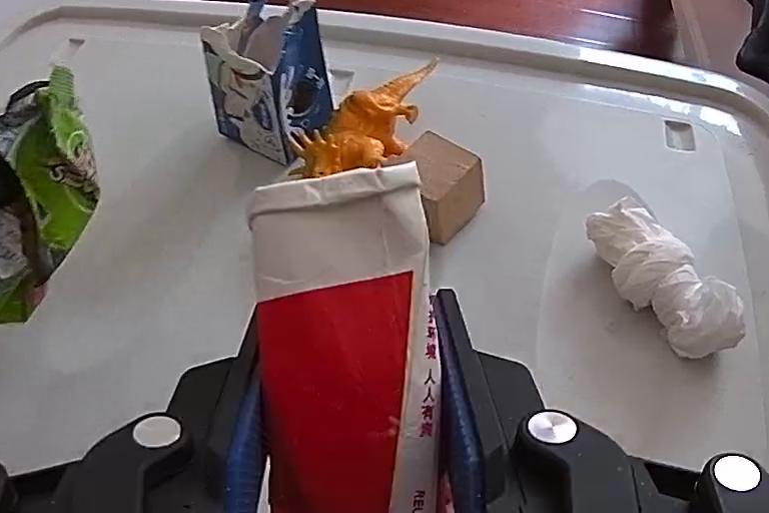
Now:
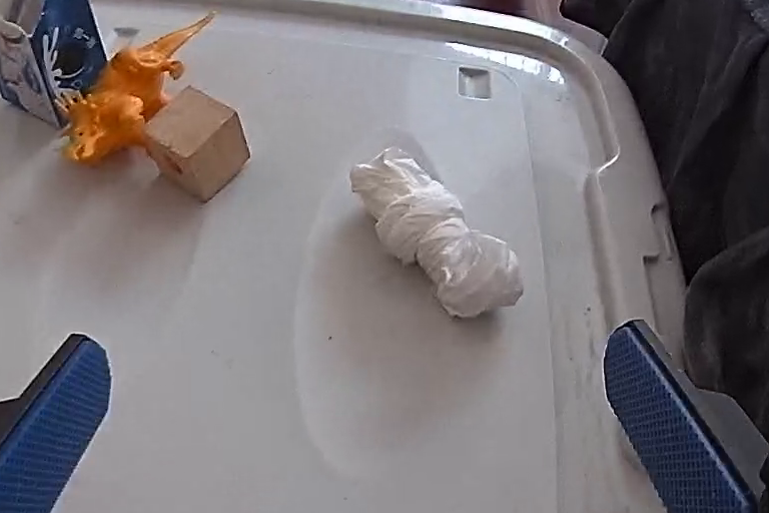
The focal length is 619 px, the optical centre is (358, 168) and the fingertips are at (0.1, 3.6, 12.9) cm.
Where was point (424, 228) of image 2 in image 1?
[663, 274]
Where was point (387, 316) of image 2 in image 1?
[621, 357]
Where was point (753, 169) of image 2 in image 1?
out of view
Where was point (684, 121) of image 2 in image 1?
out of view
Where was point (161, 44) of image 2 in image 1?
[392, 88]
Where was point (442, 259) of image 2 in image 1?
[679, 303]
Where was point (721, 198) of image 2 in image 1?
out of view
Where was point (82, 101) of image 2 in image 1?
[321, 141]
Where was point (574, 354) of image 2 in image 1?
out of view
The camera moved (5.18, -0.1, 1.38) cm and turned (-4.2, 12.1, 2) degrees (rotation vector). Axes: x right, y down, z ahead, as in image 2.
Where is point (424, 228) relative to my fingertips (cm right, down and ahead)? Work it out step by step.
Match in image 1: (663, 274)
Lens distortion: too large to triangulate
Estimated depth ~ 25.5 cm
Right of the camera = (x - centre x) * depth / focal length = (424 - 358) * 25.5 / 619 = 2.7 cm
Down from the camera = (y - centre y) * depth / focal length = (228 - 168) * 25.5 / 619 = 2.5 cm
From the fingertips = (right, down, depth) - fingertips = (2.7, 2.5, 25.5) - (0.1, 3.6, 12.9) = (2.6, -1.1, 12.6) cm
Between the fingers? no
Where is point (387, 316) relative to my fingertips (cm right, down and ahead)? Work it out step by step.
Match in image 1: (621, 357)
Lens distortion: too large to triangulate
Estimated depth ~ 25.6 cm
Right of the camera = (x - centre x) * depth / focal length = (387 - 358) * 25.6 / 619 = 1.2 cm
Down from the camera = (y - centre y) * depth / focal length = (316 - 168) * 25.6 / 619 = 6.1 cm
From the fingertips = (right, down, depth) - fingertips = (1.2, 6.1, 25.6) - (0.1, 3.6, 12.9) = (1.1, 2.5, 12.7) cm
Between the fingers? no
